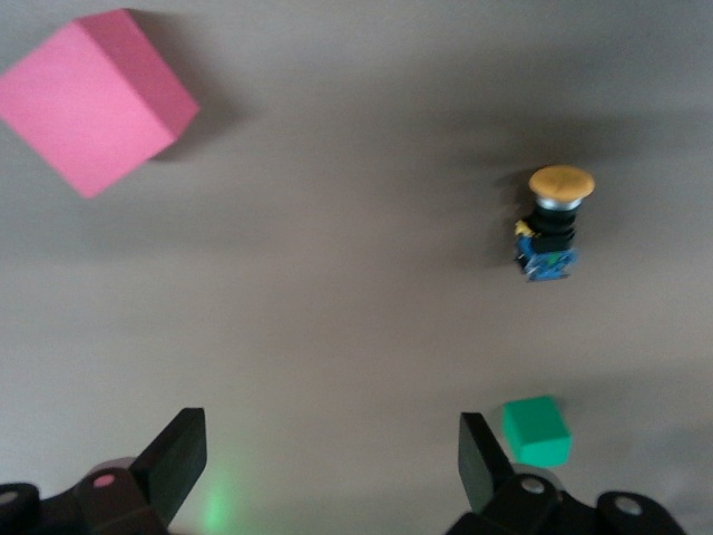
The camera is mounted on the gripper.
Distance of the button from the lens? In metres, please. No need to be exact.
roughly 0.29 m

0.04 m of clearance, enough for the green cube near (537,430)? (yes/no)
no

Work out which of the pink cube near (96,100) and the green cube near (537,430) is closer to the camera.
the pink cube

